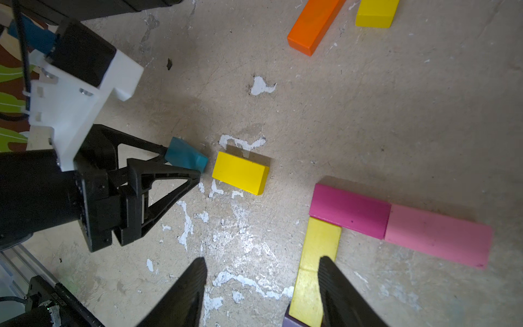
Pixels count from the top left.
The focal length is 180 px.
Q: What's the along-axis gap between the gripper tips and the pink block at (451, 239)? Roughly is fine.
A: 3 centimetres
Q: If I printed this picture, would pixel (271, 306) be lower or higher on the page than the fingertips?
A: lower
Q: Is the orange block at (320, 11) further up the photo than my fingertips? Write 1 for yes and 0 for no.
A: 1
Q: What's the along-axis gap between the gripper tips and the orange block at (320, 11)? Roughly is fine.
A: 16 centimetres
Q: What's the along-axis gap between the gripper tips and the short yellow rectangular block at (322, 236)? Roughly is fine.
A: 6 centimetres
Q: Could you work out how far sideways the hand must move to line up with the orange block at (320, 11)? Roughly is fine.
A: 6 centimetres right
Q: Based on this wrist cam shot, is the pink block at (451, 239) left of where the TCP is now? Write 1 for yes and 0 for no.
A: 0
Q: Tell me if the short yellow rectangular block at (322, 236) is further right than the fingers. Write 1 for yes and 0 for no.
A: 1
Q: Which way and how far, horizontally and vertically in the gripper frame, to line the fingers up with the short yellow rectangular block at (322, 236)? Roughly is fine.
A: 6 centimetres right, 4 centimetres down
